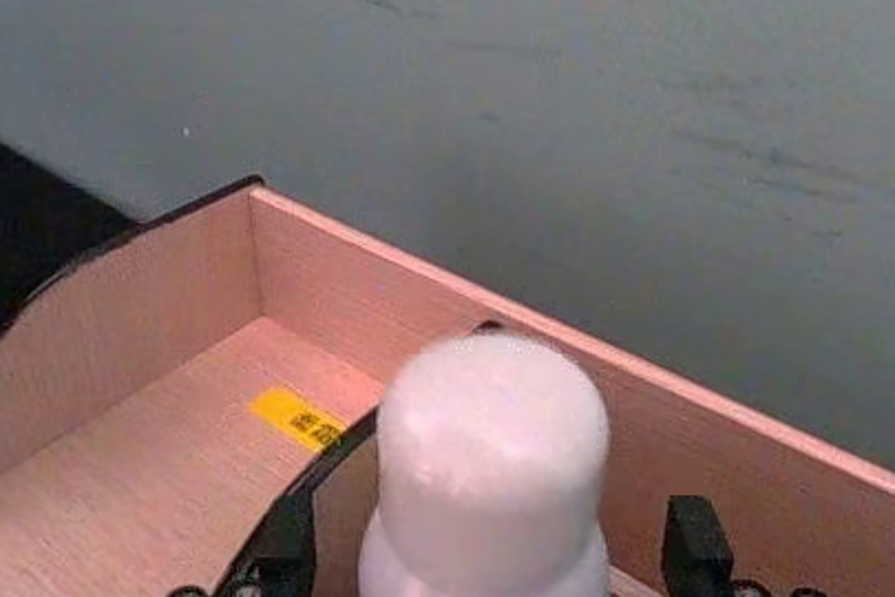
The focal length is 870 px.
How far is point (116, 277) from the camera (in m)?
0.268
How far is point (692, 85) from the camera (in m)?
0.274
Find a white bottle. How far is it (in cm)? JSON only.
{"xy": [482, 573], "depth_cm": 12.8}
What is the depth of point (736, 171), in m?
0.276
